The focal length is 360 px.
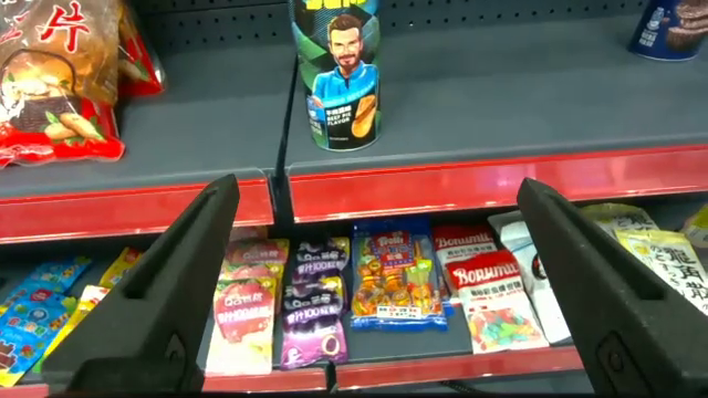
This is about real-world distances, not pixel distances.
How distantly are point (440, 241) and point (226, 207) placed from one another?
2.144 feet

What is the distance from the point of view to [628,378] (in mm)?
75

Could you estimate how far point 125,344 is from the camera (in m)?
0.07

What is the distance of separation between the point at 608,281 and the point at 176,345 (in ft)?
0.32

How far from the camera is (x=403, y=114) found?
35.1 cm

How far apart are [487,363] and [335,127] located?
0.49 metres

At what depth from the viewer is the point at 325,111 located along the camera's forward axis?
0.944ft

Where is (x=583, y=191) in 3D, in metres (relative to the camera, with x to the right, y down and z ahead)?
(0.193, -0.013, 0.303)

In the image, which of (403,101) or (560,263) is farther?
(403,101)

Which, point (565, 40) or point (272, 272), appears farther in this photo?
point (272, 272)

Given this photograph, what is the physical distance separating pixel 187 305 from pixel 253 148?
0.26m

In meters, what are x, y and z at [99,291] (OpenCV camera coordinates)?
(-0.478, 0.158, 0.679)

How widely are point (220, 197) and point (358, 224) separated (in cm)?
62.7

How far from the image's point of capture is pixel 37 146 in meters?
0.33

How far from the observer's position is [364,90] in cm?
27.8

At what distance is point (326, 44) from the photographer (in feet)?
0.82

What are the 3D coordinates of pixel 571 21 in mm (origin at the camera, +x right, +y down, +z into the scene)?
(301, -257, 498)

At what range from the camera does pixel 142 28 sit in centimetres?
42.7

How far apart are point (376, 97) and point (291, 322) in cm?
45.0

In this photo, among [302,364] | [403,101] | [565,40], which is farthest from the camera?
[302,364]

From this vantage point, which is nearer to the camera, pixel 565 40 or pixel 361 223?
pixel 565 40

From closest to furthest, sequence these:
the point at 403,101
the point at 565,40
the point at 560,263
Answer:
1. the point at 560,263
2. the point at 403,101
3. the point at 565,40

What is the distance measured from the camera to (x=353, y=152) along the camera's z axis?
1.012ft
